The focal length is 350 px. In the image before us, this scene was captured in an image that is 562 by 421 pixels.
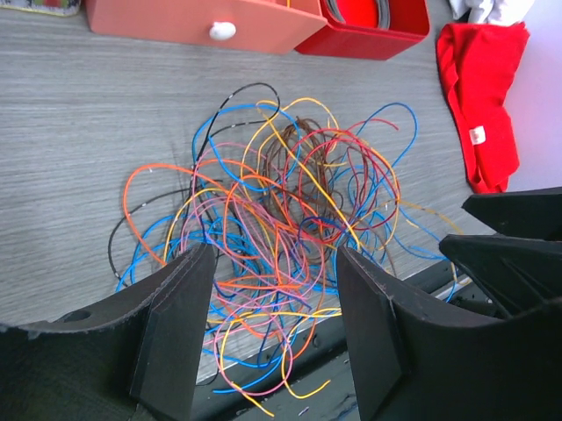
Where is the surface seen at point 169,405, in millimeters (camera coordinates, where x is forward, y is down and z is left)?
(92, 52, 30)

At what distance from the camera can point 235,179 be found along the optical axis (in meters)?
0.29

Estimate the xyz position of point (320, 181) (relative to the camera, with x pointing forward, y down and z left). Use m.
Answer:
(0.363, -0.032, -0.041)

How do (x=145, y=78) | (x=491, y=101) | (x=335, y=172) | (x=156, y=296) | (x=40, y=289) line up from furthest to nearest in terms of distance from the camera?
1. (x=491, y=101)
2. (x=335, y=172)
3. (x=145, y=78)
4. (x=40, y=289)
5. (x=156, y=296)

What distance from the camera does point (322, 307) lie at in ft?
1.17

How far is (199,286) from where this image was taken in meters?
0.13

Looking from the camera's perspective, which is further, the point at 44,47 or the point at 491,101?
the point at 491,101

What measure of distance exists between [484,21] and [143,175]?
0.59m

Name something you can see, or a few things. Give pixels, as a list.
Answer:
- cables (281,201)

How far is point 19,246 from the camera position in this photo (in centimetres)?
21.7

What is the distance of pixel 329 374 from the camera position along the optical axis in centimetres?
35.6

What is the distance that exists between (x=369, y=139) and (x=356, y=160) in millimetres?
39

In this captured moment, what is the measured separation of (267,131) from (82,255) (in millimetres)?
192

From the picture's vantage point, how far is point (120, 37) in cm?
26.4

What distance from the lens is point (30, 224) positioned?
0.725 ft

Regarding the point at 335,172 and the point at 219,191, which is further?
the point at 335,172

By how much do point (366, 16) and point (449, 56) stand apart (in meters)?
0.18

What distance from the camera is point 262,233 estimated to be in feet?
1.05
